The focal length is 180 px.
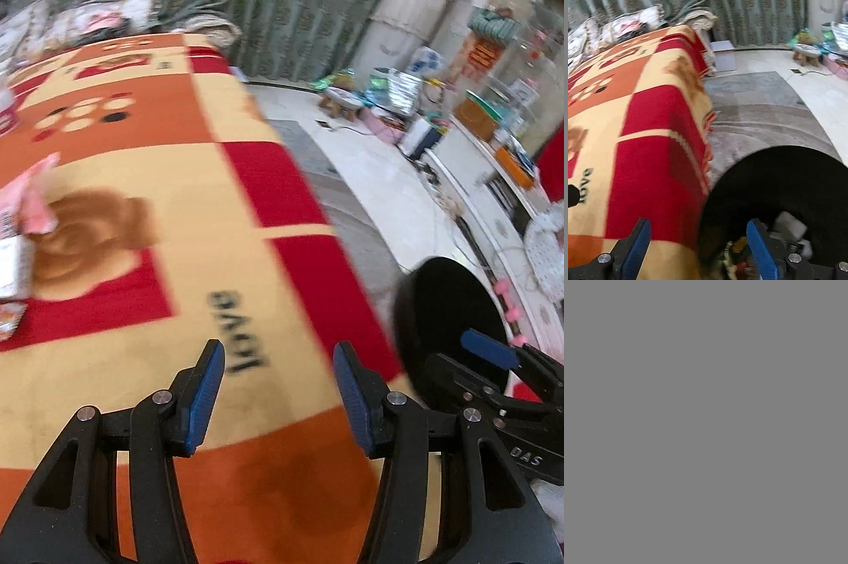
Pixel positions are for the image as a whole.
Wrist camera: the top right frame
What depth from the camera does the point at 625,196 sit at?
169 millimetres

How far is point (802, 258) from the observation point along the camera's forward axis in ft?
0.21

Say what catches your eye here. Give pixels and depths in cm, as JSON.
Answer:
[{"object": "blanket", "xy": [648, 132], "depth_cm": 23.3}, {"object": "black trash bin", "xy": [797, 179], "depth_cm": 21.9}, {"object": "grey rug", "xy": [753, 108], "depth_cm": 100.6}]

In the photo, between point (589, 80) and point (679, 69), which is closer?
point (679, 69)

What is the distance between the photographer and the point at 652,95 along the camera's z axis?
302 millimetres

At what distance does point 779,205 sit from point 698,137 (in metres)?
0.20

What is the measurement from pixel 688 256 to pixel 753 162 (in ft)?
0.40

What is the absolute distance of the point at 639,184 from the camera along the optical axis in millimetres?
178

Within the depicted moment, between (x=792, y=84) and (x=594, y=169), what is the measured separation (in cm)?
131.3

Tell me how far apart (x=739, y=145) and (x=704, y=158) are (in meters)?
0.48

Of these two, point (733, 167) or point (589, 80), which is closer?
point (733, 167)

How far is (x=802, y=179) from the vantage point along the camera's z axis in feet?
0.70

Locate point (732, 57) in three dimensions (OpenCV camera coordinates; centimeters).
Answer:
(19.7, -65.9, 133.3)

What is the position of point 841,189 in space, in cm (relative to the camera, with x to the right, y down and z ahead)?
(16.5, 5.0, 17.2)

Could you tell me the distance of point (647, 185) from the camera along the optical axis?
17.6cm

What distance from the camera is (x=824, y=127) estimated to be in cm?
85.2

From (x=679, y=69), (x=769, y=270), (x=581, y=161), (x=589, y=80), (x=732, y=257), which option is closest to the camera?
(x=769, y=270)

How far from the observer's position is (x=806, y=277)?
50 mm
